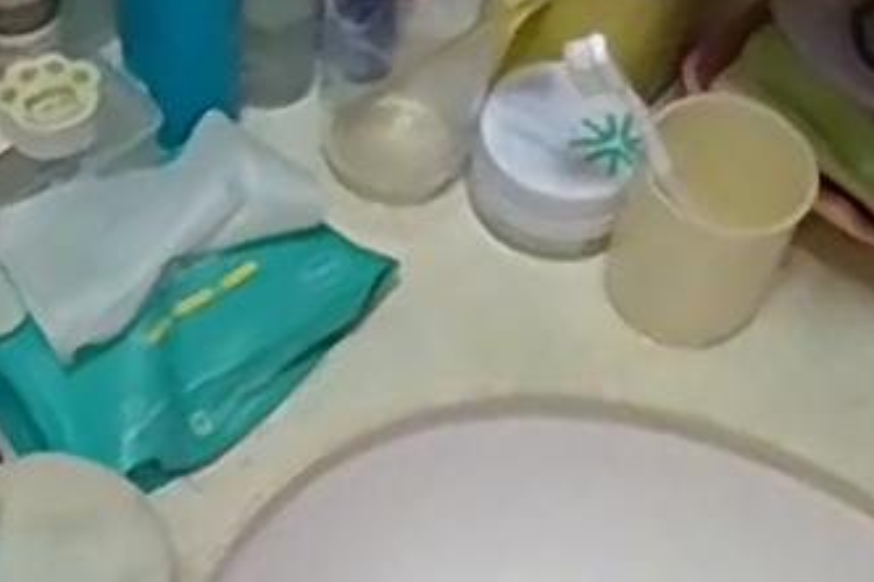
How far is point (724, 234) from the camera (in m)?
0.645
